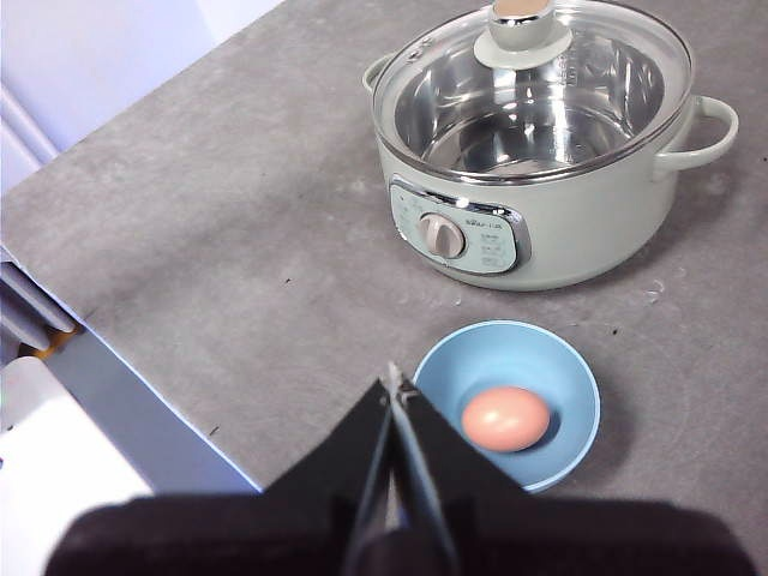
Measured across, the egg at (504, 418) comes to 6.0 cm.
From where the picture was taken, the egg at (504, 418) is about 36.1 cm away.
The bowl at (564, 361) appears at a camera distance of 37.0 cm.
